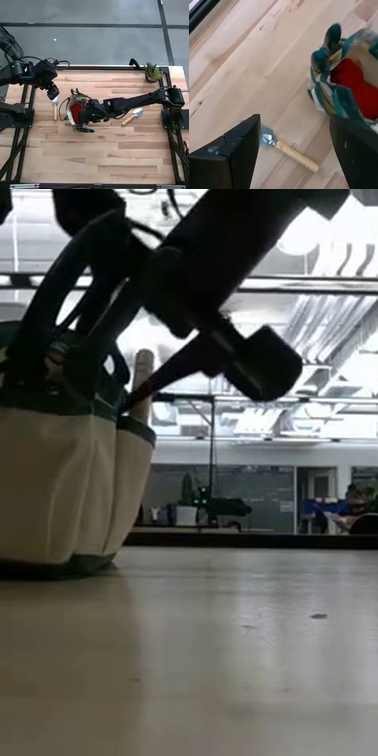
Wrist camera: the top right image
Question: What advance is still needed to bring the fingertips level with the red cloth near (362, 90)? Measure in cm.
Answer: 19.4 cm.

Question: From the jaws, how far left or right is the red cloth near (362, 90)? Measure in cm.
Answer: 13.7 cm right.

